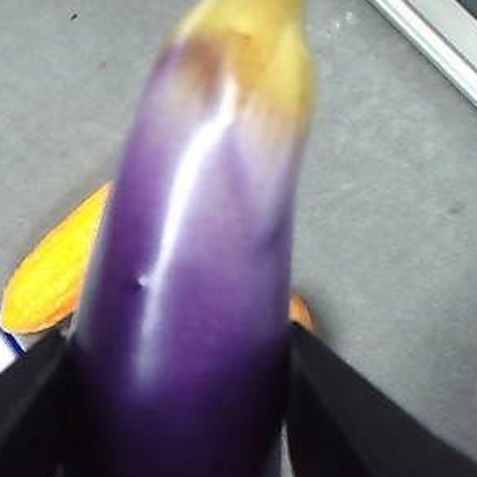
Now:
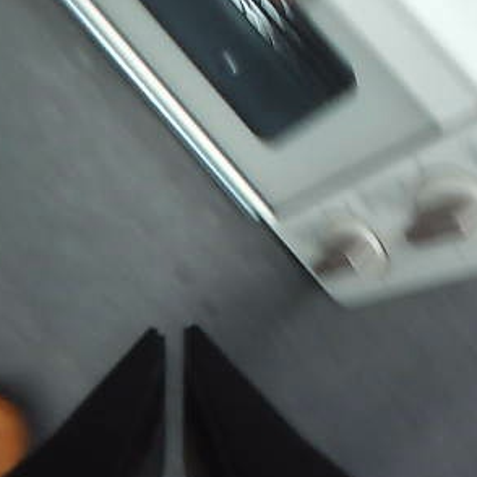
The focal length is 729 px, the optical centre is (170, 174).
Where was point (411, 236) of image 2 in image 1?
out of view
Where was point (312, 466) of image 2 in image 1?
on the gripper
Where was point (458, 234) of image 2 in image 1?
out of view
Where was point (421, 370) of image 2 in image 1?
out of view
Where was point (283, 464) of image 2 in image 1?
on the gripper
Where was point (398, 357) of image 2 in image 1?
out of view
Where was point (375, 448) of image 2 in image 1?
out of view
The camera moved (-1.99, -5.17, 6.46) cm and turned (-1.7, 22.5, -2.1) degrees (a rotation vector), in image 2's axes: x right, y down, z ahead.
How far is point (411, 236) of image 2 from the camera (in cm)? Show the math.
In image 1: out of view, so can't triangulate
Depth: about 33.4 cm
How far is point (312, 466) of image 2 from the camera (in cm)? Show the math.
In image 1: it moves with the camera, so can't triangulate
Depth: about 7.9 cm
